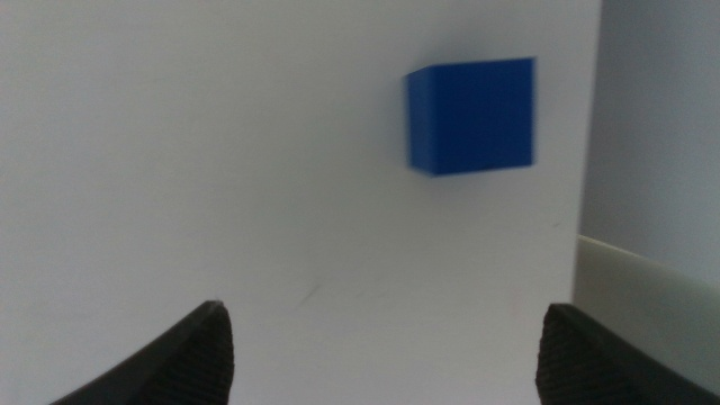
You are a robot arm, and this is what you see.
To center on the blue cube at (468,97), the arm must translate right.
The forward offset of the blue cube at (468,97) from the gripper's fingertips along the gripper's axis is 132 millimetres.
